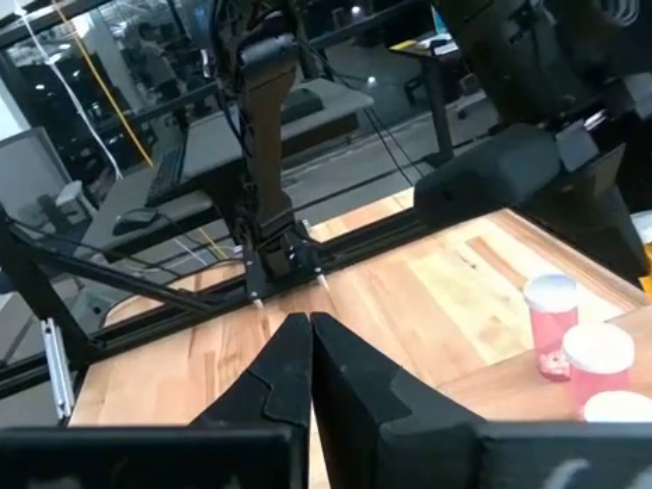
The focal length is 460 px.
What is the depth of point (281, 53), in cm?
45.6
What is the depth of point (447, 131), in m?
2.66
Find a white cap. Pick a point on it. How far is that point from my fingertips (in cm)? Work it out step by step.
Where the fingertips would meet: at (315, 329), depth ~ 10.9 cm
White cap: at (596, 345), depth ~ 20.6 cm
Ahead = object depth - fingertip depth = 20.6 - 10.9 = 9.7 cm
Right of the fingertips ~ 13.8 cm
Down from the fingertips ~ 2.4 cm
Straight-line distance = sqrt(ahead**2 + right**2 + down**2) = sqrt(9.7**2 + 13.8**2 + 2.4**2) = 17.0 cm
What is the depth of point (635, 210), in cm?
25.5
